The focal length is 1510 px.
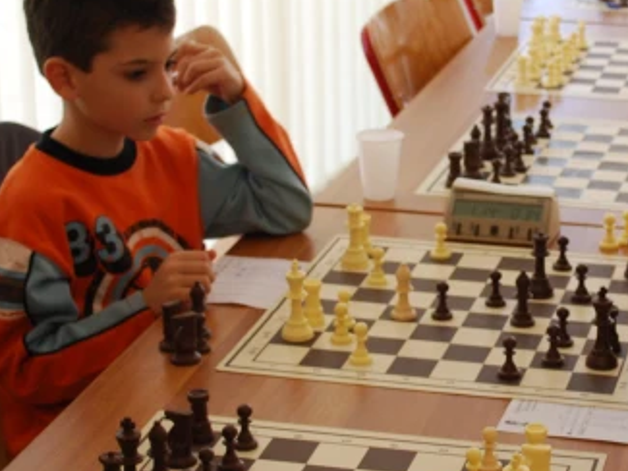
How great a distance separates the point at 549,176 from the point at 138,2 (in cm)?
80

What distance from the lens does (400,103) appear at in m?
3.32

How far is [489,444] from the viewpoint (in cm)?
160

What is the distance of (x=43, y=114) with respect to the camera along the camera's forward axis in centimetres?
327

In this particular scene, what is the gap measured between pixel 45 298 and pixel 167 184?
1.06ft

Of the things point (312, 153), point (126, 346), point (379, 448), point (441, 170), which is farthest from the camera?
point (312, 153)

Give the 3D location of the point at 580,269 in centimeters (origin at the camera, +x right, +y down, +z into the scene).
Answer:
(36, 5, 205)

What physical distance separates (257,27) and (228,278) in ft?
7.41

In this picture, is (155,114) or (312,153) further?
(312,153)

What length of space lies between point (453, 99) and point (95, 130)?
104 centimetres

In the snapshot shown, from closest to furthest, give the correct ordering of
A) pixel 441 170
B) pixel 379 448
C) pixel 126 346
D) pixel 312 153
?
pixel 379 448 < pixel 126 346 < pixel 441 170 < pixel 312 153

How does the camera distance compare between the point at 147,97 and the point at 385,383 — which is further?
the point at 147,97

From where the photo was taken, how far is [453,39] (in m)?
3.56

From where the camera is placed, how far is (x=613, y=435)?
65.5 inches

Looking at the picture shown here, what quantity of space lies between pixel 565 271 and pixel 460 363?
35cm

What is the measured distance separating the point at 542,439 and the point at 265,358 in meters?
0.45

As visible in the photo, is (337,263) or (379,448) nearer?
(379,448)

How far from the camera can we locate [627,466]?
1.60 m

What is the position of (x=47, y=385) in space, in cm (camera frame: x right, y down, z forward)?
(-35, 20, 208)

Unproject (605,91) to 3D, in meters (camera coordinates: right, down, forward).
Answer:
(0.60, -0.30, 3.10)

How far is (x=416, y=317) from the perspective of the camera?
2008mm

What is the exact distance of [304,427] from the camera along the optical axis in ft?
5.67

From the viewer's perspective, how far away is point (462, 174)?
2558mm
